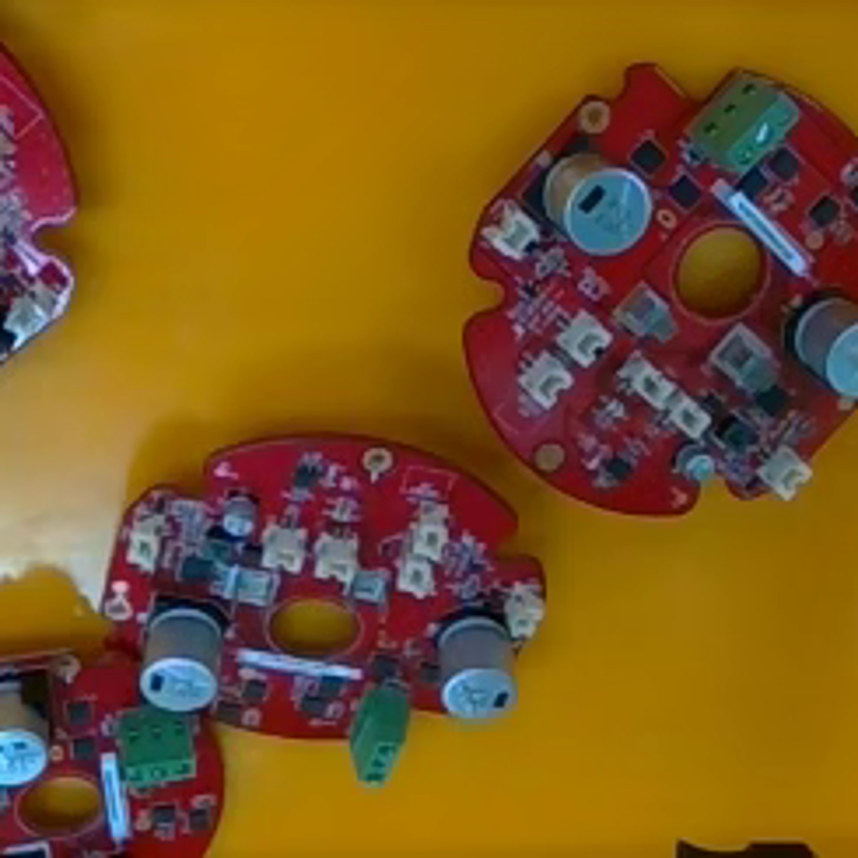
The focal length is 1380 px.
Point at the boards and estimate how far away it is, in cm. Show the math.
Location: (691, 281)
Edge pixels: (534, 465), (844, 127)
Apparent size = √((844 − 534)² + (465 − 127)²) = 459 px
True size ≈ 9.0 cm
Distance from the camera = focal length × true size ÷ apparent size = 1380 × 9.0 ÷ 459 = 27.1 cm
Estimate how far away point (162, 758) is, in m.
0.30
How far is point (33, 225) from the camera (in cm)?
25.1
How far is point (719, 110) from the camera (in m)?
0.26
